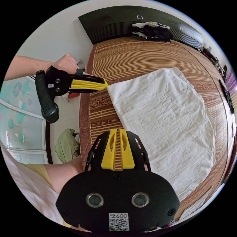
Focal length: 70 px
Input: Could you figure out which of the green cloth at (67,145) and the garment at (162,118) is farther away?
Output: The green cloth
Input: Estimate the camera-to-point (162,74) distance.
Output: 23cm
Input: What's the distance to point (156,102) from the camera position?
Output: 22cm
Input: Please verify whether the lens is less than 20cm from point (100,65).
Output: No
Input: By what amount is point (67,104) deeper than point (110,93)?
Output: 82cm
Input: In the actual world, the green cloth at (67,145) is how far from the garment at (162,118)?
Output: 74cm
